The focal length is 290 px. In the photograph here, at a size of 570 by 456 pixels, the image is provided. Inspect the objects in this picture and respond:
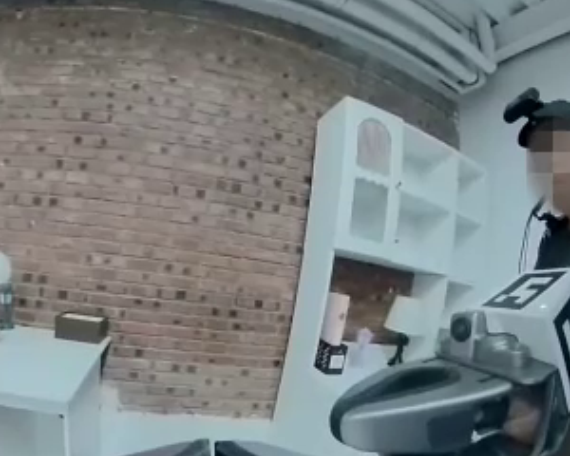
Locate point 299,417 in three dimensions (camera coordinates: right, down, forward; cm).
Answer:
(9.9, 79.5, 107.5)

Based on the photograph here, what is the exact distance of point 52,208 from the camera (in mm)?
1004

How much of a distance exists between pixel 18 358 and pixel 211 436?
3.312 ft

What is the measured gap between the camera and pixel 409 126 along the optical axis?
1400mm

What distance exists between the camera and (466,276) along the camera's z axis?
1540mm

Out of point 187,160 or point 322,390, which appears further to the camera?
point 187,160

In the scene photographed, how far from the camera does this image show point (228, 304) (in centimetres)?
127.9

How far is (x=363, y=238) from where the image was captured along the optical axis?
1.221 m

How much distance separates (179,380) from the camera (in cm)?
114.5

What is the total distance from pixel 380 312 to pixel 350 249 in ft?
2.113

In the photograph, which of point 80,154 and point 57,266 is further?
point 80,154

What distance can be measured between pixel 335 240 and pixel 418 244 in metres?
0.655

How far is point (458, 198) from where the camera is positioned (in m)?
1.646

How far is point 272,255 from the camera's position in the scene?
54.58 inches

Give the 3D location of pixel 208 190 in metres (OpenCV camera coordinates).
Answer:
(-0.339, -0.176, 1.290)

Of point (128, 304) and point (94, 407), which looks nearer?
point (94, 407)

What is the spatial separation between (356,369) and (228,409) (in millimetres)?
660

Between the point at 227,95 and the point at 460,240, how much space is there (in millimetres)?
1433

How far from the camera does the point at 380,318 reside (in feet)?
5.289

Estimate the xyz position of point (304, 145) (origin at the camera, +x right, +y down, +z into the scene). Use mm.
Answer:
(106, -416, 1510)

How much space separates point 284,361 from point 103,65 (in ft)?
5.613
